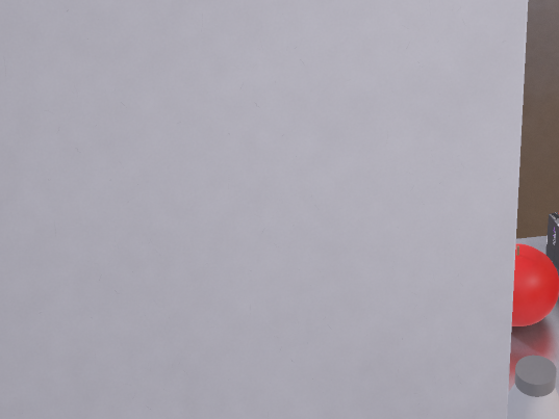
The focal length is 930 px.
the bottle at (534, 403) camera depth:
26.8 inches
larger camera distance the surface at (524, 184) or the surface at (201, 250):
the surface at (524, 184)
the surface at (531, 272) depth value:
34.1 inches
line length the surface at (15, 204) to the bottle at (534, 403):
18.2 inches
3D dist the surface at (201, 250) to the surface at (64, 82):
3.8 inches
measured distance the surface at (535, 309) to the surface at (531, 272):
1.4 inches
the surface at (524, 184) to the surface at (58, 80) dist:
44.2 inches
